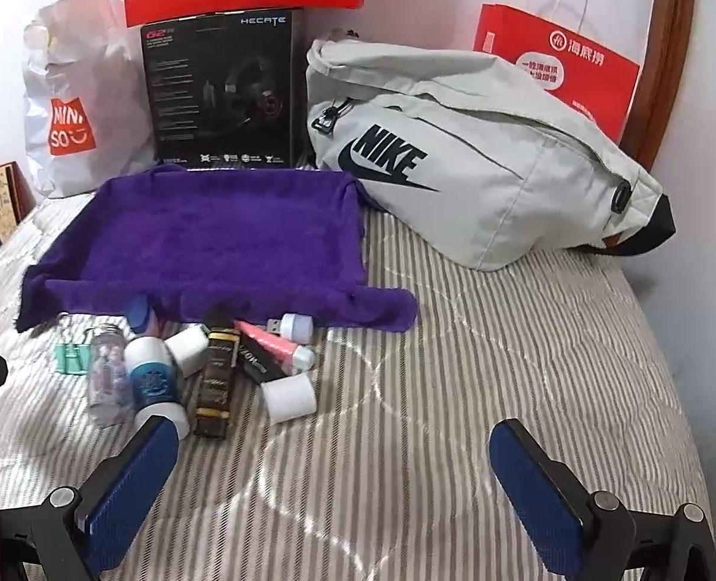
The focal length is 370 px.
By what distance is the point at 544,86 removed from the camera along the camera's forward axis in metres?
0.378

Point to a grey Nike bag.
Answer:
(470, 148)

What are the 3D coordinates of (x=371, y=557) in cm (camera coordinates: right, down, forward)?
(1.1, 15.9, 17.7)

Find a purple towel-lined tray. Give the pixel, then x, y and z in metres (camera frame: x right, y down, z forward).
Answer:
(220, 244), at (-0.143, -0.050, 0.363)

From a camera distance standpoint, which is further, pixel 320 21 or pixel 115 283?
pixel 320 21

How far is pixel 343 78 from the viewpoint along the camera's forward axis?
14.64 inches

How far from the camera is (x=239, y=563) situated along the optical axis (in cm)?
16.4

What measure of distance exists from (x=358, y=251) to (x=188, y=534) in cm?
26.0

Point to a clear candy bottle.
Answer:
(110, 377)

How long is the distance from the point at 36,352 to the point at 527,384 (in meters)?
0.452

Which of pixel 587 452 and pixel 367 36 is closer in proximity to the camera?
pixel 587 452

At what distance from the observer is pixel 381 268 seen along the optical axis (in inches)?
14.32

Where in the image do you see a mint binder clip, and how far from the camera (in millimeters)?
(72, 360), 237 millimeters

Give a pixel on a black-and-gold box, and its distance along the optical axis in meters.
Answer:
(215,386), 0.232 meters

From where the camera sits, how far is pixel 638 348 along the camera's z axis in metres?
0.323

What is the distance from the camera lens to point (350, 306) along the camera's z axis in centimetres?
28.2

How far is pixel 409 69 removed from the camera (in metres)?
0.354

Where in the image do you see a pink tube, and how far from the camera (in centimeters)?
(274, 348), 27.1 centimeters

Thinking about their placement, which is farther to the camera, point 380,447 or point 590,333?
point 590,333

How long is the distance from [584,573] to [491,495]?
19.6 cm

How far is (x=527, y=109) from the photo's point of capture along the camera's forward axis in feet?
0.891

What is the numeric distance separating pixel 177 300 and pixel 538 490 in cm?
28.2

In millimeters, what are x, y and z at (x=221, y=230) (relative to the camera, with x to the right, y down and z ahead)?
(-149, -68, 379)
